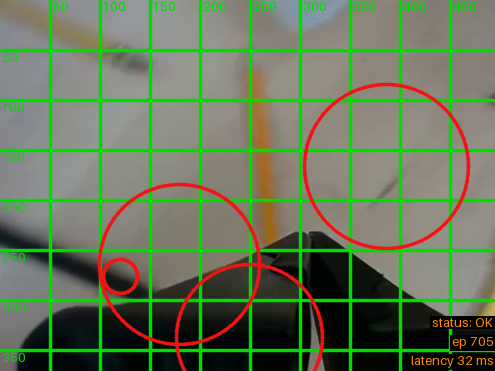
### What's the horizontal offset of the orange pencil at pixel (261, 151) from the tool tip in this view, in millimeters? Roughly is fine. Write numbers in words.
twelve millimetres left

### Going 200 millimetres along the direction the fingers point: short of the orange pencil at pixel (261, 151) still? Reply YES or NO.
NO

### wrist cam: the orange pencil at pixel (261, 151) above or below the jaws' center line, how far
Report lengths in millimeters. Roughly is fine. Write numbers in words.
four millimetres up

